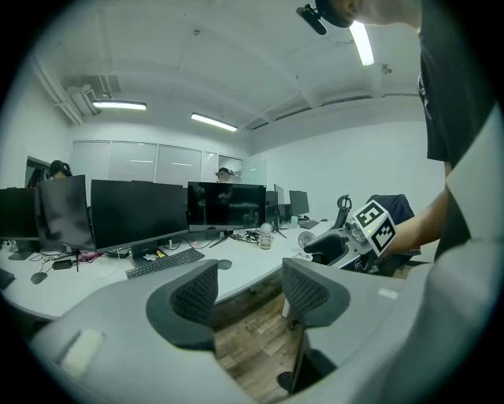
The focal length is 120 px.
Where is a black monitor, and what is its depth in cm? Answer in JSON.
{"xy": [217, 207], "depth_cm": 85.8}
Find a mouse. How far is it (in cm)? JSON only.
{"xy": [223, 264], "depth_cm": 57.6}
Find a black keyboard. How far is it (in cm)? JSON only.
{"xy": [190, 256], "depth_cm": 61.5}
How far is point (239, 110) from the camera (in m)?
3.032
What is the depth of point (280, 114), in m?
3.227
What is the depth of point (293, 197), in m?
1.444
